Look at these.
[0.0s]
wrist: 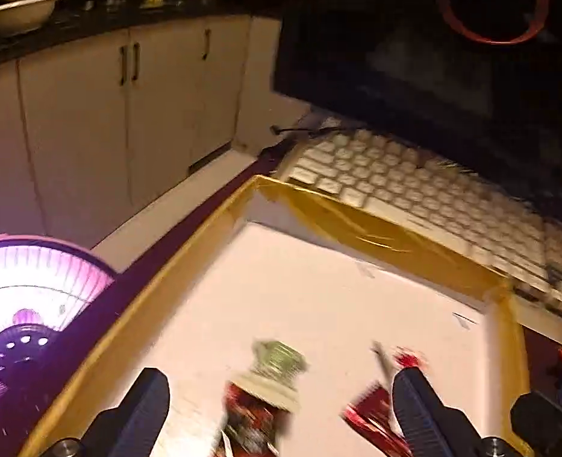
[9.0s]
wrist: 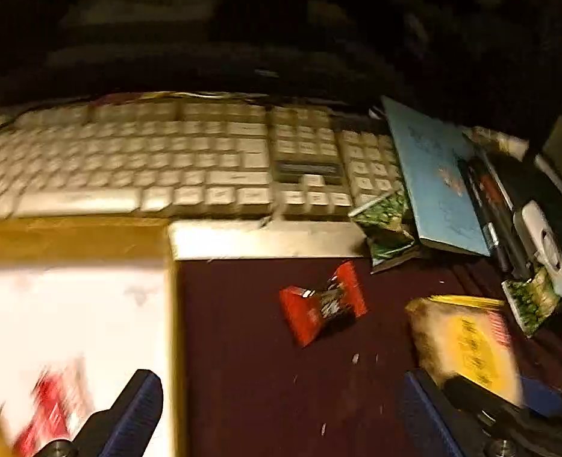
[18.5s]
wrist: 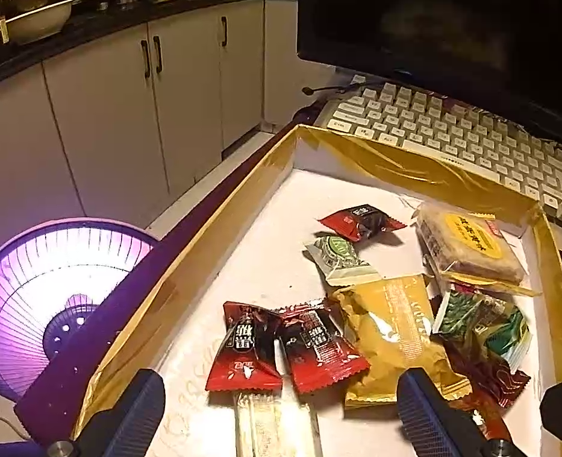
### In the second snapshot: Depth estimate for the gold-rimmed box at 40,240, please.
Roughly 8.6 inches.

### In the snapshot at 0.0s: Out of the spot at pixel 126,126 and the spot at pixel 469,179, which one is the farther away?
It's the spot at pixel 126,126.

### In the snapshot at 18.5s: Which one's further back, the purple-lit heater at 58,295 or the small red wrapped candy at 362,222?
It would be the purple-lit heater.

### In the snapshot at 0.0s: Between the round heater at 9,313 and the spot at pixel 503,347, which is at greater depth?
The round heater at 9,313 is further.

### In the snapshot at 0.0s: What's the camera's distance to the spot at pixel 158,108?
About 48.3 inches from the camera.

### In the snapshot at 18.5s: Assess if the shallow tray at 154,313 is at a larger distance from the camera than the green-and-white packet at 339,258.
Nope

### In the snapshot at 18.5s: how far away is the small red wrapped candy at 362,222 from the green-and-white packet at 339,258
Estimated: 1.6 inches.

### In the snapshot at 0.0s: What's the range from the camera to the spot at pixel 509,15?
I'd estimate 10.7 inches.

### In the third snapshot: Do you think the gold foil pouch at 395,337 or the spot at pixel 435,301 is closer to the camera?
Should be the gold foil pouch at 395,337.

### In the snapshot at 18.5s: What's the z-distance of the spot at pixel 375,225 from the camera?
That's 10.2 inches.

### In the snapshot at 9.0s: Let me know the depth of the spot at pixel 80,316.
Close to 8.4 inches.

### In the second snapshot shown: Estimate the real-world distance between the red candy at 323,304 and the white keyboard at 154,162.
Estimated: 6.8 inches.

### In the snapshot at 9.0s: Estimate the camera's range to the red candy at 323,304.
Roughly 9.0 inches.

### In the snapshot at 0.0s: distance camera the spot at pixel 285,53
Approximately 16.2 inches.

